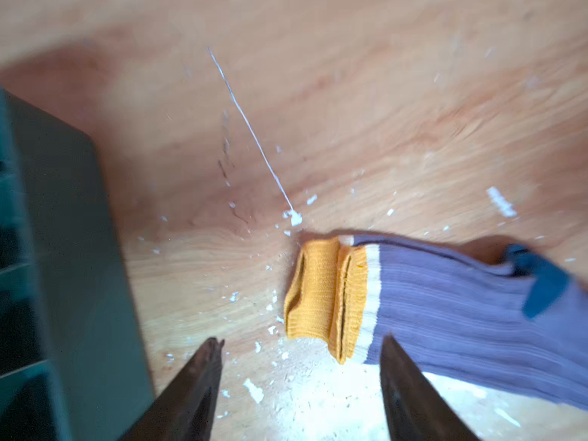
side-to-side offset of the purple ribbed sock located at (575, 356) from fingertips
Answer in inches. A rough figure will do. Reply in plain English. The left/right displacement of the purple ribbed sock relative to the tool tip is 8 inches to the right.
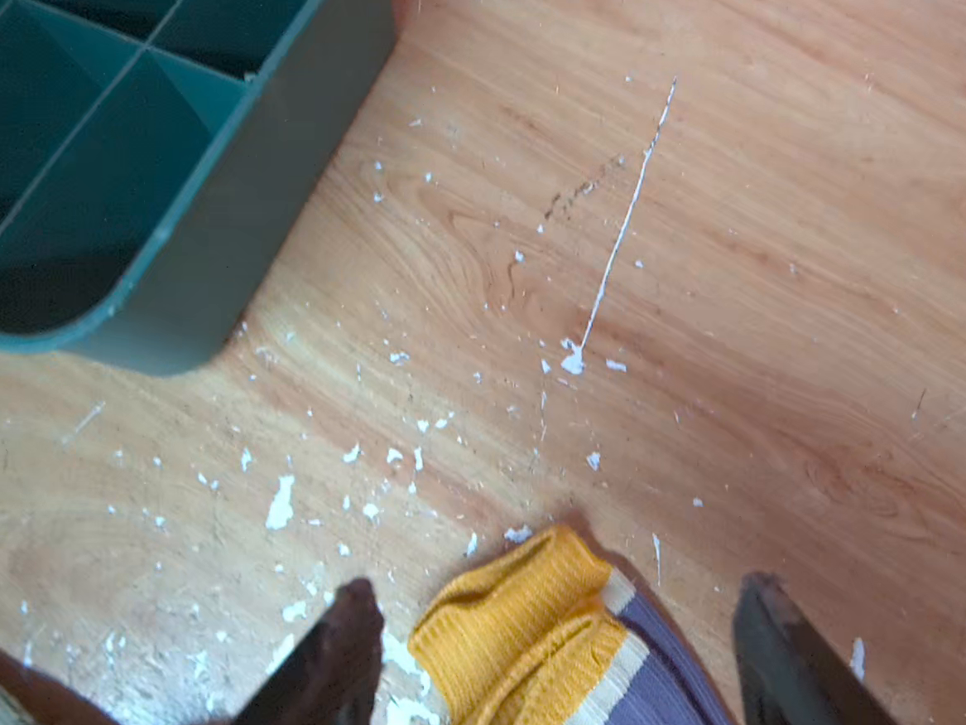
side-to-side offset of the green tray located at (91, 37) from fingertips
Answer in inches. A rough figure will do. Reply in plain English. The left/right displacement of the green tray relative to the tool tip is 8 inches to the left.
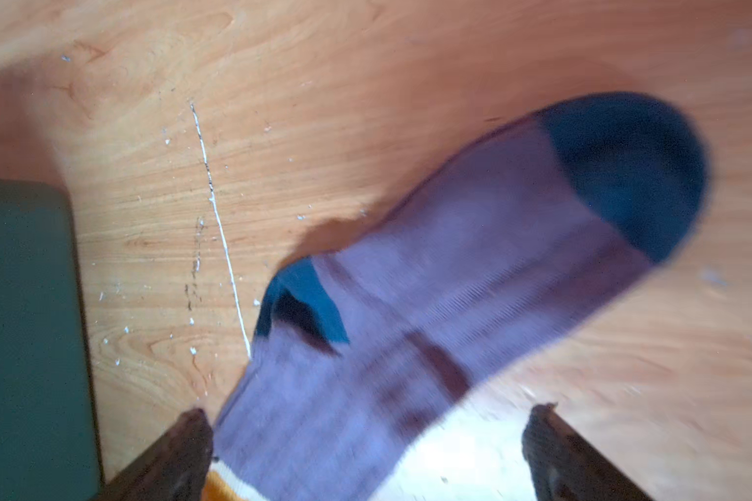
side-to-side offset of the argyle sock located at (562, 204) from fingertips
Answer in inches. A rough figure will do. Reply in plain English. The left/right displacement of the argyle sock relative to the tool tip is 3 inches to the right.
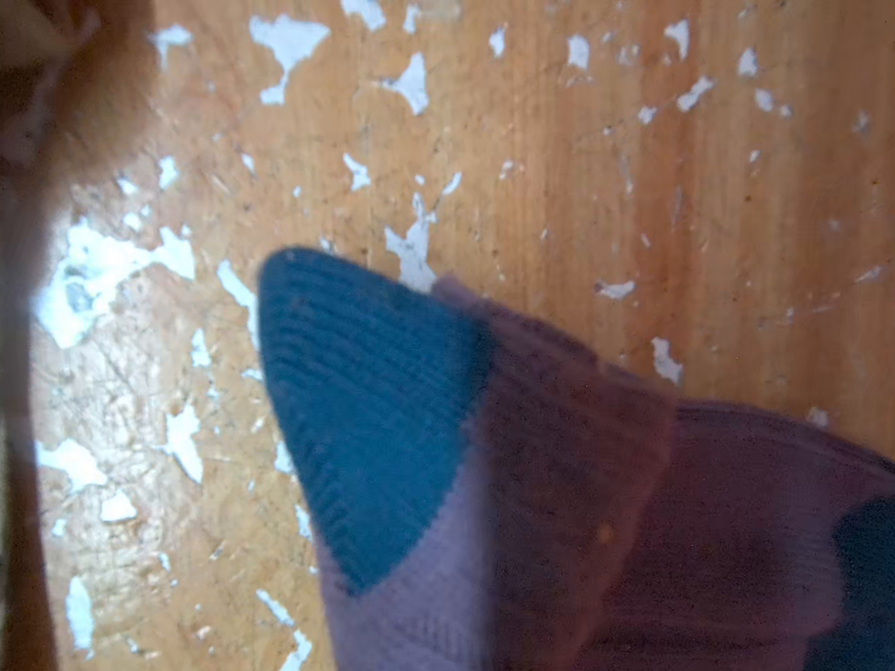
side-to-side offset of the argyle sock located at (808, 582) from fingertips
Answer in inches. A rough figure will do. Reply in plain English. The left/right displacement of the argyle sock located at (808, 582) relative to the tool tip is 4 inches to the right.
